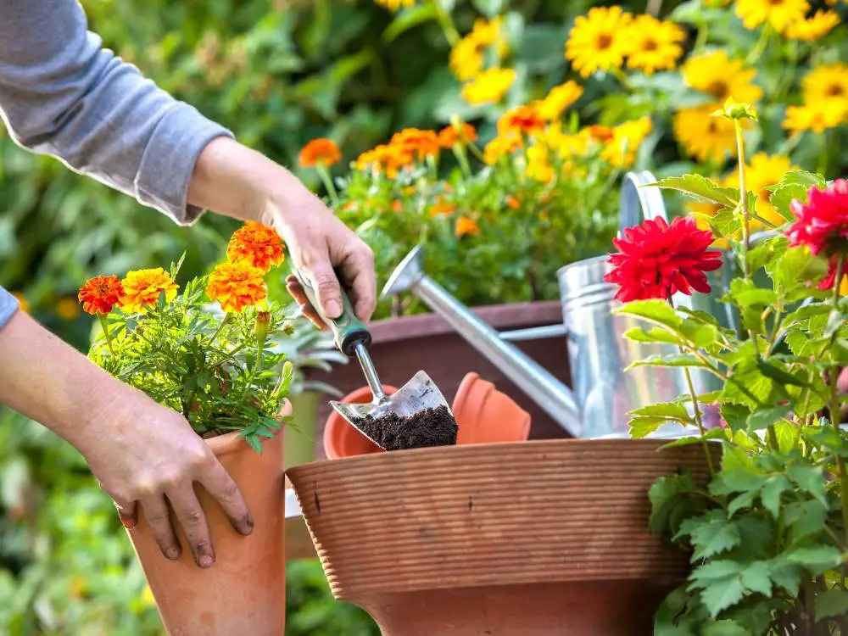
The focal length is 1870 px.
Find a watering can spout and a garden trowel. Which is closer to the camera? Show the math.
Watering can spout: at (488, 342), depth ≈ 237.7 cm
Garden trowel: at (385, 410), depth ≈ 201.0 cm
Depths: 201.0 < 237.7
Closer to the camera: garden trowel
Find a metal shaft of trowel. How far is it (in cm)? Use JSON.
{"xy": [369, 371], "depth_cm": 204.3}
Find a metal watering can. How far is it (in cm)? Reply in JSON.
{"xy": [583, 334], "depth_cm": 237.9}
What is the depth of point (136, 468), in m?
1.851
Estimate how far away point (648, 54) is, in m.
3.176
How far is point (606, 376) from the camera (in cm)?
234.9
